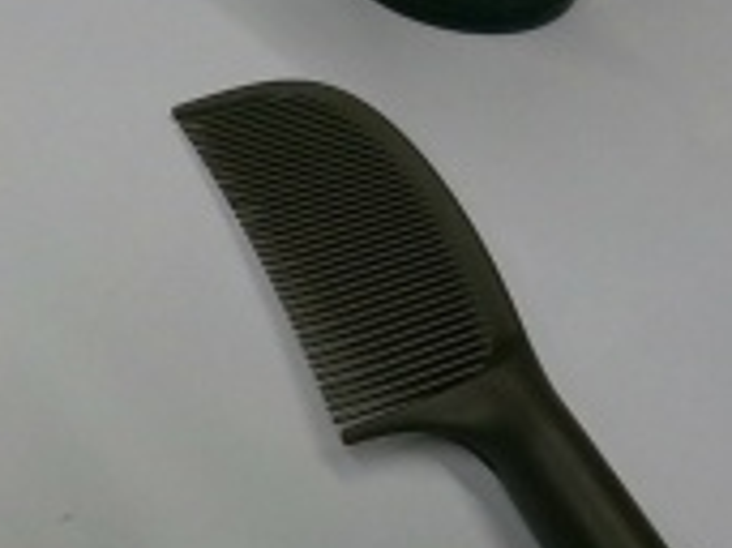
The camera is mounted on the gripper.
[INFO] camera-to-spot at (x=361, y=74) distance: 0.262 meters
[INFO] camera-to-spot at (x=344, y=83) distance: 0.258 meters
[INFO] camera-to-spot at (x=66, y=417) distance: 0.179 meters
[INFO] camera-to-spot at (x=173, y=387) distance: 0.188 meters
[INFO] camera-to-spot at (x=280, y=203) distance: 0.220 meters
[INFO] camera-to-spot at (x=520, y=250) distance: 0.231 meters
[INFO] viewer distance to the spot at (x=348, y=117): 0.239 meters
